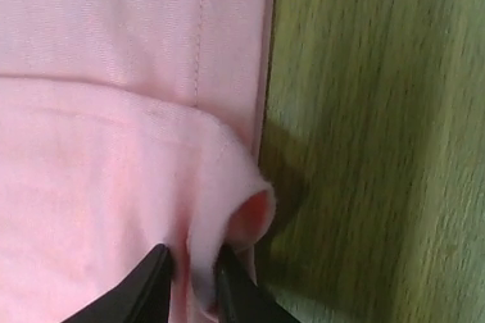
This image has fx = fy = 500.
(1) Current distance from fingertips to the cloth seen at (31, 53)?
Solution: About 8.5 centimetres
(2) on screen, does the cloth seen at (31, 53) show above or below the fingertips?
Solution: Above
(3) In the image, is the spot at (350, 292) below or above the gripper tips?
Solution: Below
